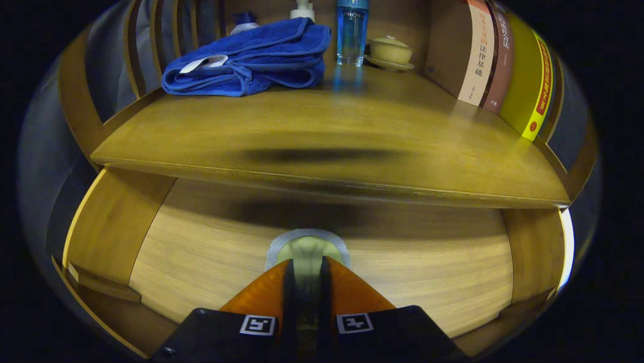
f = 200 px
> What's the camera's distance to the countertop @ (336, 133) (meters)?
0.12 meters
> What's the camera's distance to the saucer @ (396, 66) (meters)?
0.27 meters
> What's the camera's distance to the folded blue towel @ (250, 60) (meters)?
0.14 meters
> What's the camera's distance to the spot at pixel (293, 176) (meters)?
0.09 meters
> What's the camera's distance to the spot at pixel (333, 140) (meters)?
0.12 meters
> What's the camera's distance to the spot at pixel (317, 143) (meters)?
0.11 meters
